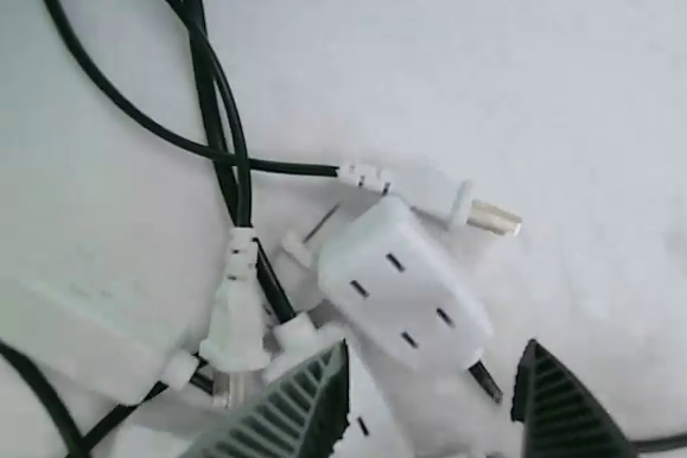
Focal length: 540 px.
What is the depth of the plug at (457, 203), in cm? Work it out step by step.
Actual span ~ 5.0 cm
Edge pixels: (341, 166), (521, 224)
Span in the image = sqrt((521 - 341)**2 + (224 - 166)**2) = 189 px
Depth = focal length * actual span / span in the image = 540 * 5.0 / 189 = 14.3 cm
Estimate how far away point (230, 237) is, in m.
0.142
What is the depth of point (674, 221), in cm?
15.0
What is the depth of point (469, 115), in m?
0.140
